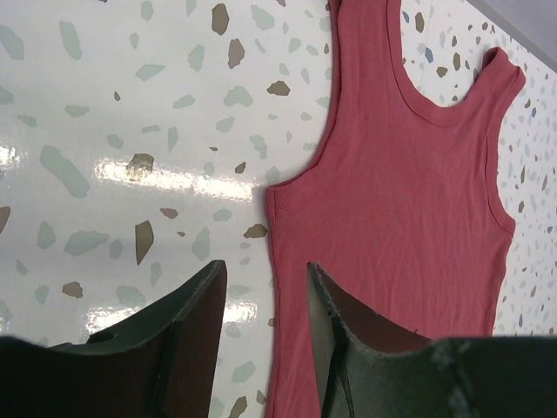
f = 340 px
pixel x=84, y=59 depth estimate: 7 in
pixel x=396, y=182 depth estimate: 13 in
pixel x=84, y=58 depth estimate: 7 in
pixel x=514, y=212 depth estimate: 18 in
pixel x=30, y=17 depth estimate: 7 in
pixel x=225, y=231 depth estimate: 9 in
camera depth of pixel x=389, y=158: 13 in
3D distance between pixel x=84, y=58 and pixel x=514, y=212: 21 in
